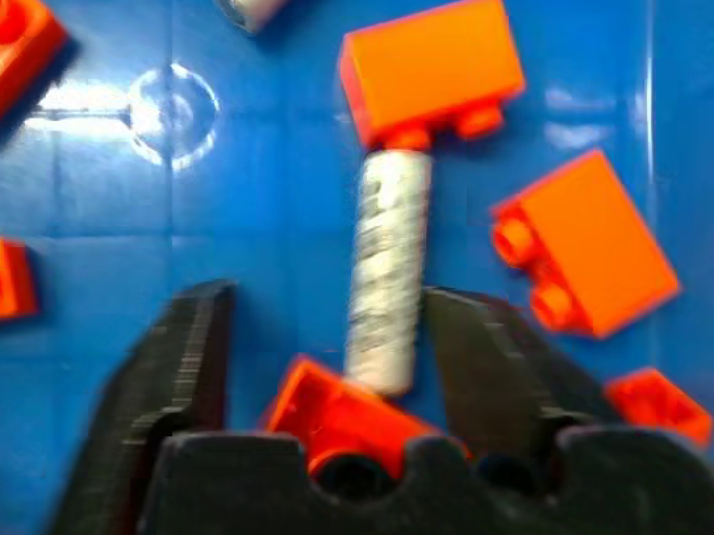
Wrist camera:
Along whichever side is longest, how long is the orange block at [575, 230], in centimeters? close to 3.2 centimeters
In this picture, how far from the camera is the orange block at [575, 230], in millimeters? Roughly 99 millimeters.
